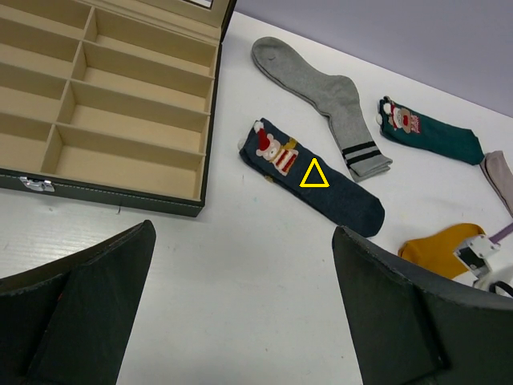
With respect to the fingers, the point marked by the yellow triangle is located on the right.
